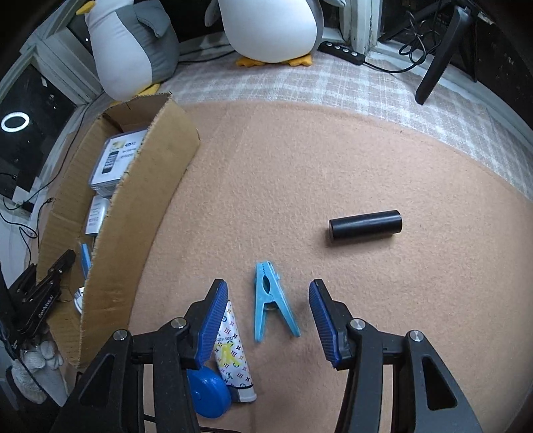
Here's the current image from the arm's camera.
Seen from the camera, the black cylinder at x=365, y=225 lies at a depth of 13 cm.
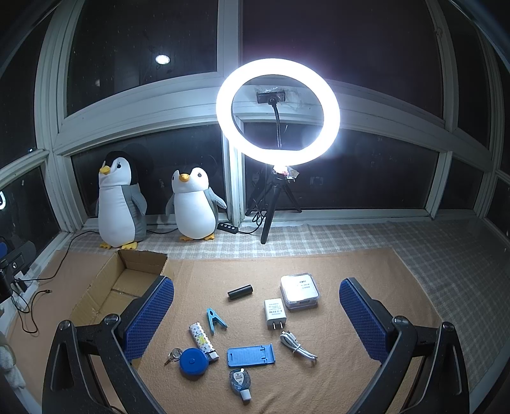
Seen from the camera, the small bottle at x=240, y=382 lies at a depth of 22 cm.
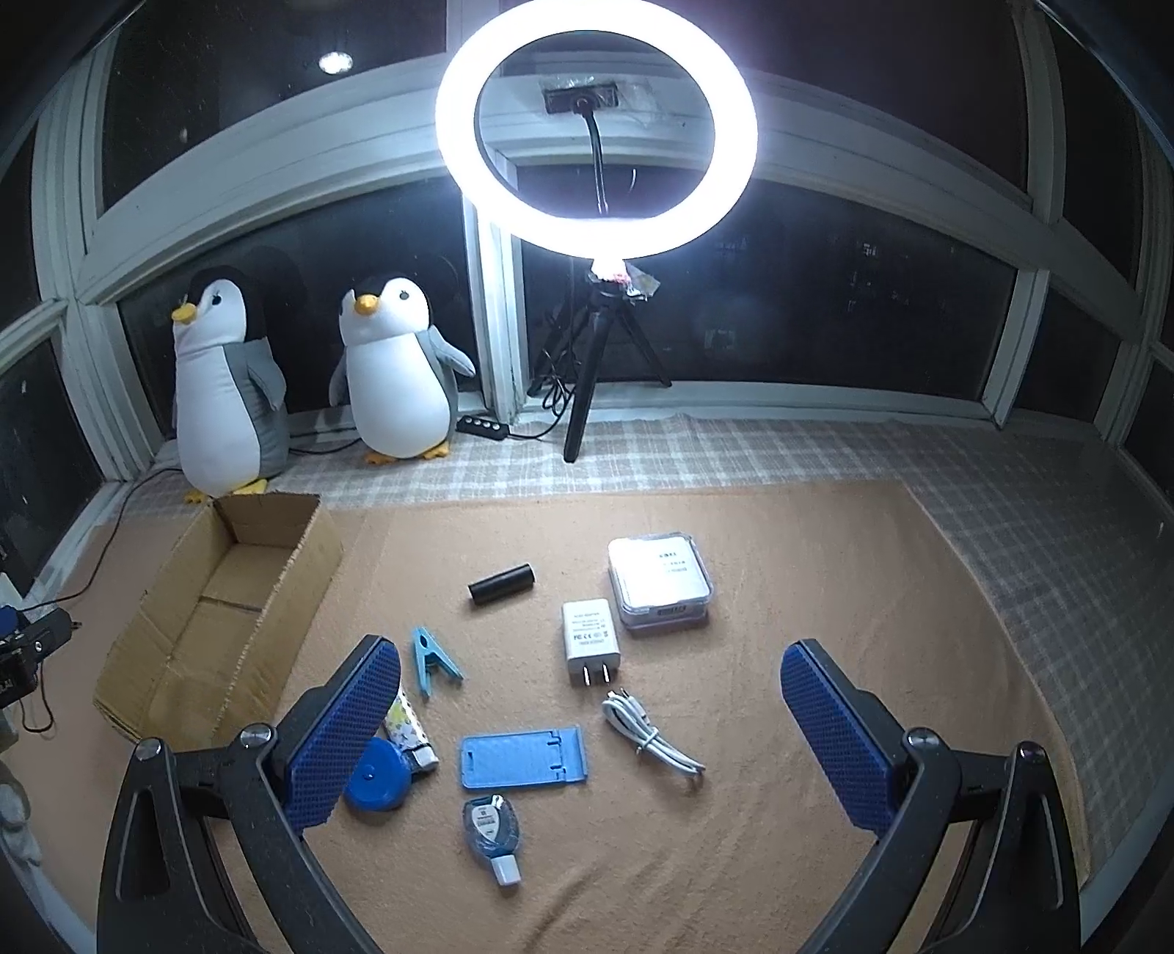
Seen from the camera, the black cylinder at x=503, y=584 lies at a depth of 35 cm.
